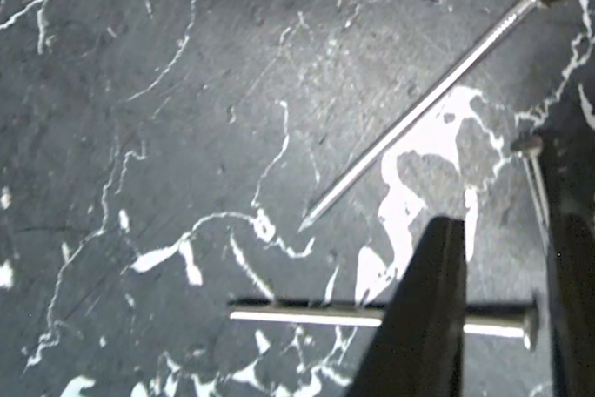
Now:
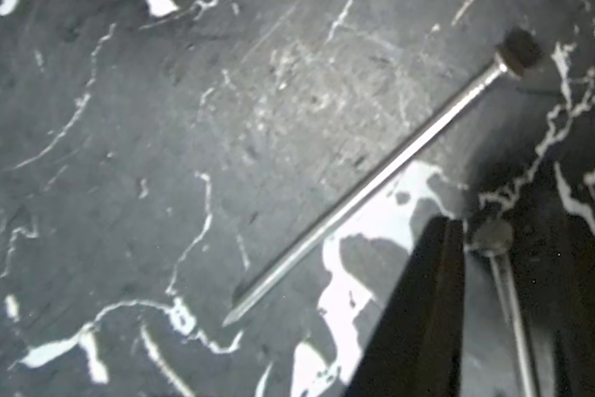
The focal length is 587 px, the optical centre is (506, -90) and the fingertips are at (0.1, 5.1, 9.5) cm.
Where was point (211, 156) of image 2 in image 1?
[289, 86]
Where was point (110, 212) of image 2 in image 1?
[204, 136]
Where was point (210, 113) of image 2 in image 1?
[287, 49]
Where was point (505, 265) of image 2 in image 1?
[537, 175]
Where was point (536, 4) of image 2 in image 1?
out of view
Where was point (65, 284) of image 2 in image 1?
[168, 199]
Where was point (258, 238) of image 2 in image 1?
[328, 156]
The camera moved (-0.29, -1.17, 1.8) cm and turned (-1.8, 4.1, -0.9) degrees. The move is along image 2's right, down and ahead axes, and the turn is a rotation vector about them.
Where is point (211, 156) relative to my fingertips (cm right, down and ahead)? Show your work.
In image 1: (289, 86)
Lens distortion: small
With the camera's turn undone = (289, 86) rotated by (1.8, -4.1, 0.9) degrees = (239, 67)
Parallax in y = 67 - 156 = -89 px
Pixels from centre = 67 - (-90) = 157 px
Depth = (focal length * move down - pixels from centre * move ahead) / parallax = (587 * (-1.17) - 157 * 1.8) / (-89) = (-686.79 - 282.6) / (-89) = -969.39 / (-89) = 10.9 cm
Right of the camera ≈ -5.5 cm
Down from the camera ≈ 4.3 cm
From the fingertips = (right, down, depth) - fingertips = (-5.5, 4.3, 10.9) - (0.1, 5.1, 9.5) = (-5.6, -0.8, 1.4) cm
Between the fingers? no
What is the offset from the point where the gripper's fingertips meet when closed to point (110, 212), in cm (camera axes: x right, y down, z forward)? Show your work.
In image 1: (204, 136)
Lens distortion: small
With the camera's turn undone = (204, 136) rotated by (1.8, -4.1, 0.9) degrees = (149, 119)
Parallax in y = 119 - 212 = -93 px
Pixels from centre = 119 - (-90) = 209 px
Depth = (focal length * move down - pixels from centre * move ahead) / parallax = (587 * (-1.17) - 209 * 1.8) / (-93) = (-686.79 - 376.2) / (-93) = -1062.99 / (-93) = 11.4 cm
Right of the camera ≈ -7.7 cm
Down from the camera ≈ 5.5 cm
From the fingertips = (right, down, depth) - fingertips = (-7.7, 5.5, 11.4) - (0.1, 5.1, 9.5) = (-7.8, 0.4, 1.9) cm
Between the fingers? no
